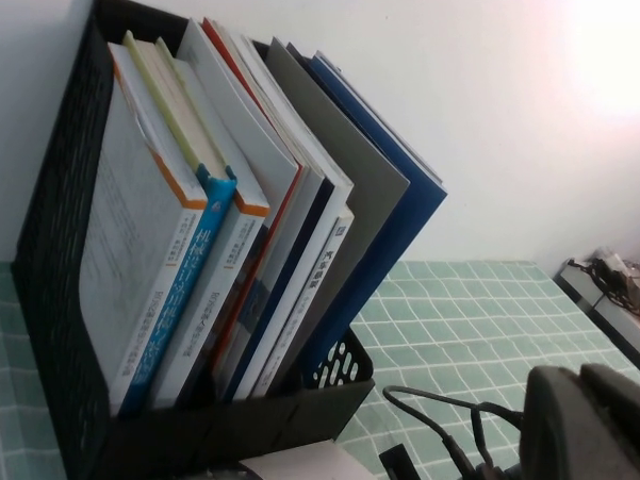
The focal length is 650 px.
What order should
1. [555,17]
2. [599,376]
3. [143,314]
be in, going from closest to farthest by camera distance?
[599,376] < [143,314] < [555,17]

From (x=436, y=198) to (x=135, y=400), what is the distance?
0.255m

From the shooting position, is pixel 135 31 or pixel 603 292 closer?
pixel 135 31

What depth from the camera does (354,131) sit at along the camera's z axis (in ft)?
1.561

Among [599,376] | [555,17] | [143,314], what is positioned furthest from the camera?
[555,17]

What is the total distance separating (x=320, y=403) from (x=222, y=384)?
10.4 centimetres

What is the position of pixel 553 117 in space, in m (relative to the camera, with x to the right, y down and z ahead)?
(0.321, -0.169, 0.895)

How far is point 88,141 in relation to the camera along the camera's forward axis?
1.583 ft

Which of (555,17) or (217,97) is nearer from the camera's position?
(217,97)

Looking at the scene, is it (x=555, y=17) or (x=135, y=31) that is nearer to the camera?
(x=135, y=31)

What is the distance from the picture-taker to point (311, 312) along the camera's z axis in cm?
49.6

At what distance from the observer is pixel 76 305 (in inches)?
19.32

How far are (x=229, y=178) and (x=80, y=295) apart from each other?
0.589ft

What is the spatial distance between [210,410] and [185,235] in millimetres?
164

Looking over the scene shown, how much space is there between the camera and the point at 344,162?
1.568 feet

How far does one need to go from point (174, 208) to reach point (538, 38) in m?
0.574

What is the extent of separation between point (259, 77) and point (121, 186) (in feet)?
0.426

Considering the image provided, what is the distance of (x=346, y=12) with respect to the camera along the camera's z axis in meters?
0.618

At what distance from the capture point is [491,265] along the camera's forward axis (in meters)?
1.080

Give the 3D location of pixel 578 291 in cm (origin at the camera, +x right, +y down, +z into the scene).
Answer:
(48.9, 9.7, 122.5)

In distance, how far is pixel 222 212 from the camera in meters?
0.386

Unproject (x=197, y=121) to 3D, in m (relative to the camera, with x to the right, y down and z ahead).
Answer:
(-0.079, -0.077, 0.423)

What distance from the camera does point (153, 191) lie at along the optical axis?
1.269ft
